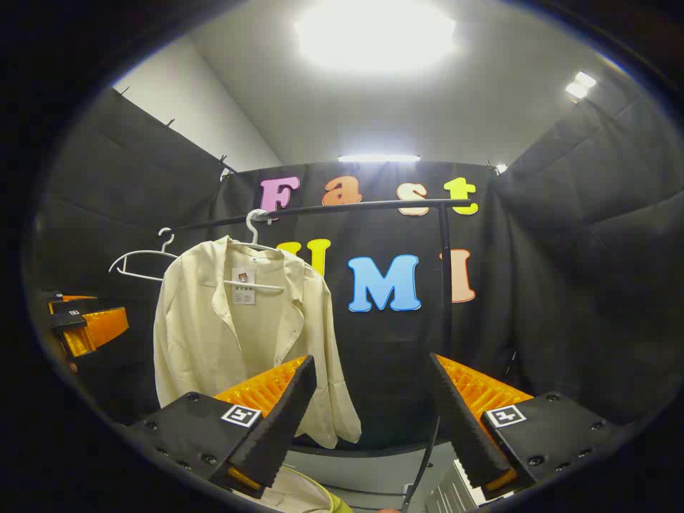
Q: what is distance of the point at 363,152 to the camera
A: 2862 millimetres.
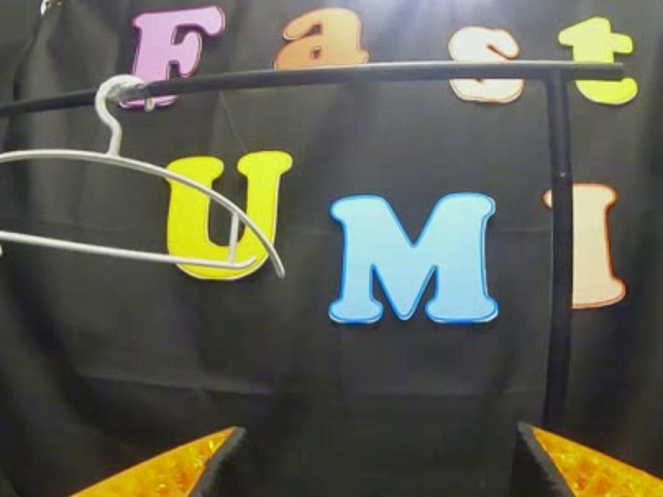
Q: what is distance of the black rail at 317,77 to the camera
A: 440 millimetres.
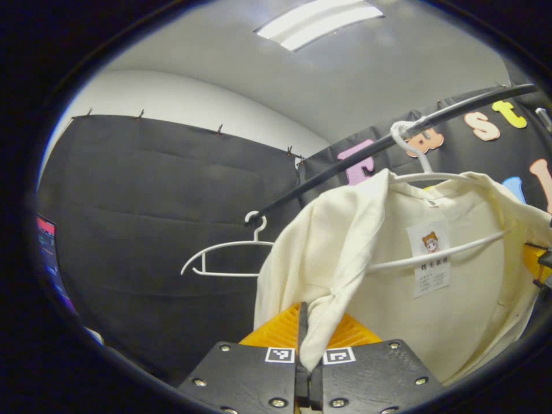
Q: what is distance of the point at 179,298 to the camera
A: 691 millimetres.
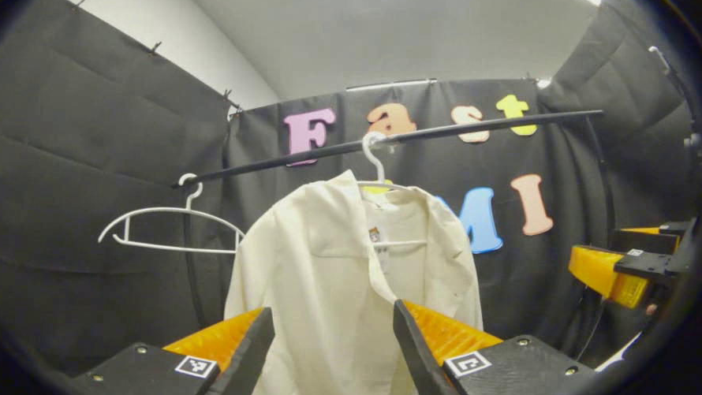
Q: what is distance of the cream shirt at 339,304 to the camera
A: 311 millimetres.
